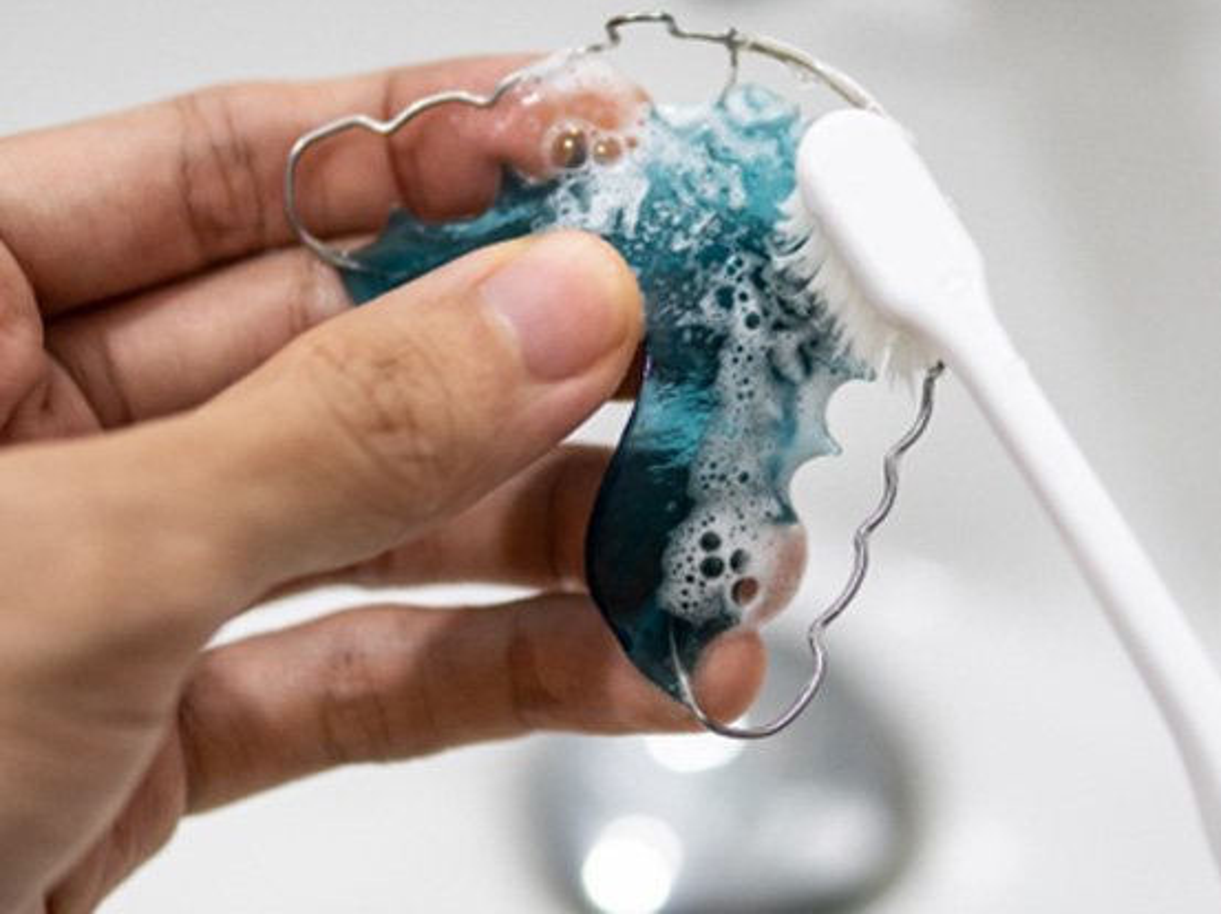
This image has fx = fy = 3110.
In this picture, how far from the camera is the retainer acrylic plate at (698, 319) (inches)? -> It's about 11.1 inches away.
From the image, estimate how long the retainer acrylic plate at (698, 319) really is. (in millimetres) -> 64 millimetres end to end.
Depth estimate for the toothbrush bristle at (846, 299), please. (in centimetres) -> 27.0 centimetres from the camera.
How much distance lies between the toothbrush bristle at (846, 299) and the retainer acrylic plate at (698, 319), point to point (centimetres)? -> Somewhere around 1.7 centimetres.
